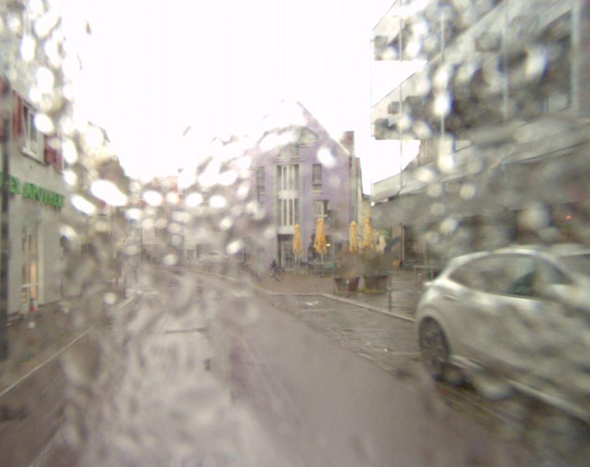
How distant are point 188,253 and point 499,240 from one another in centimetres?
4481

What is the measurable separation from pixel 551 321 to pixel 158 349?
6038mm

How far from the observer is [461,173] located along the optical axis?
15305mm

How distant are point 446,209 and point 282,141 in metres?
26.0

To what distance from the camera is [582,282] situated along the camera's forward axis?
14.6 ft

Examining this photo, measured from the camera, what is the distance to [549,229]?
16.3 meters

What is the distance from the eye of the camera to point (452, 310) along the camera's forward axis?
572cm

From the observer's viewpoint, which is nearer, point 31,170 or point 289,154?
point 31,170

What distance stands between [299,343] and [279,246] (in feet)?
108

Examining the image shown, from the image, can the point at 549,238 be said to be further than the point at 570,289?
Yes

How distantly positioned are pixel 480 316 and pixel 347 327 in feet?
18.1

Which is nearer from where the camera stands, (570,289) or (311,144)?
(570,289)

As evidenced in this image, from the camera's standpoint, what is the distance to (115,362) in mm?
7238

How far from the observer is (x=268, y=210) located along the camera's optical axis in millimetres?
40544

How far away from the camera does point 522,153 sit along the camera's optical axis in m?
12.7

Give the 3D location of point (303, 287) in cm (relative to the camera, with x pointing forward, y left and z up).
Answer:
(2177, -11, -233)

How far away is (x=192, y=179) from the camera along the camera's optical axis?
194 feet

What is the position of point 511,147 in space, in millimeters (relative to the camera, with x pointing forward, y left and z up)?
(14263, -5293, 2159)

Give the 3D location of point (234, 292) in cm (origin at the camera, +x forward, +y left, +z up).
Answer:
(1988, 263, -238)

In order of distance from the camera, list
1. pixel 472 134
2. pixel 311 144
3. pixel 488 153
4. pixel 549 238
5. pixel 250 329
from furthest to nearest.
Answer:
pixel 311 144 → pixel 472 134 → pixel 549 238 → pixel 488 153 → pixel 250 329

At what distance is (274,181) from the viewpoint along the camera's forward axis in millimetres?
40544

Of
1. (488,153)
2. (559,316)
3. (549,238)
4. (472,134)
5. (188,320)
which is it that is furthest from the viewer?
(472,134)

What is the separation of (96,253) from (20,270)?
18.5m
